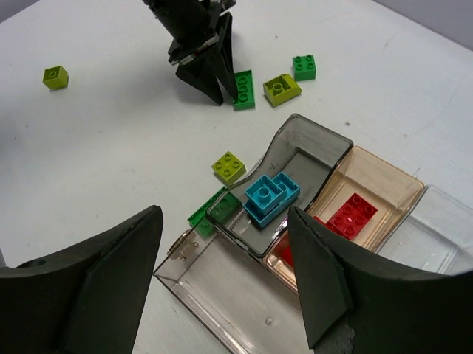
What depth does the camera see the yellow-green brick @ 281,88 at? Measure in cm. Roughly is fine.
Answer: 42 centimetres
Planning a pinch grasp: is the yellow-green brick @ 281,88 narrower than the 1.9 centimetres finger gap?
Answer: no
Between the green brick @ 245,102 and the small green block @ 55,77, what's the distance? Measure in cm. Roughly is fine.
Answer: 35 centimetres
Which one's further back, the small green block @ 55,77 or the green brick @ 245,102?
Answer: the small green block
